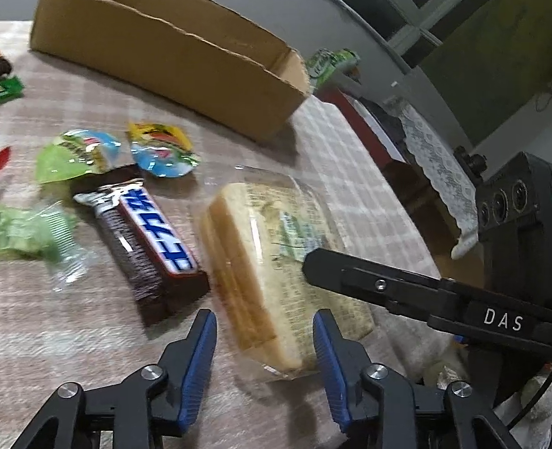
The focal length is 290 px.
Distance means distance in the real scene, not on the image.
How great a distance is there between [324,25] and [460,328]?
940 mm

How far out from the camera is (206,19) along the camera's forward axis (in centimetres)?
28.8

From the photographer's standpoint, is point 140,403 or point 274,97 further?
point 274,97

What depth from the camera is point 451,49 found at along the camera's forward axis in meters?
0.898

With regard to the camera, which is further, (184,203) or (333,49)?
(333,49)

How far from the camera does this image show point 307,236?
16.5cm

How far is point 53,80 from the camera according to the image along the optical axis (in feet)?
0.500

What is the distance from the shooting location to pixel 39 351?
0.078m

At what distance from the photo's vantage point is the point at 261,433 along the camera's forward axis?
0.372 feet

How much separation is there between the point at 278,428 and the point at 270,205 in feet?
0.390

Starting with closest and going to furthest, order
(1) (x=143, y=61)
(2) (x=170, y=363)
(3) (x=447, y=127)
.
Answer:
(2) (x=170, y=363) → (1) (x=143, y=61) → (3) (x=447, y=127)

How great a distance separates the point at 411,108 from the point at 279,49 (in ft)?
3.472

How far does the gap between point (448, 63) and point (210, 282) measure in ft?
4.487

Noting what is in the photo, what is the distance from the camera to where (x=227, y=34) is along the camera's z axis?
306 mm

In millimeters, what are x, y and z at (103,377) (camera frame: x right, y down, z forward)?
(-69, 60, 90)

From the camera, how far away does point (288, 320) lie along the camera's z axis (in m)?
0.124

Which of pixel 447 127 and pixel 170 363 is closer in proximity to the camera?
pixel 170 363

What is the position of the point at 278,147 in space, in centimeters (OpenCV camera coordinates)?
(0.3, -7.5, 27.8)

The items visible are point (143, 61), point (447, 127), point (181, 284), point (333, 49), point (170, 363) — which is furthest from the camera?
point (447, 127)

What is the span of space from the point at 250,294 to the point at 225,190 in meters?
0.055

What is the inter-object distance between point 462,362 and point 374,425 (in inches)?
4.92

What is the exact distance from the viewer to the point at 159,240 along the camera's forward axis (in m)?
0.120

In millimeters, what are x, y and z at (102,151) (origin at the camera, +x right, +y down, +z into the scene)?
(-90, -40, 131)
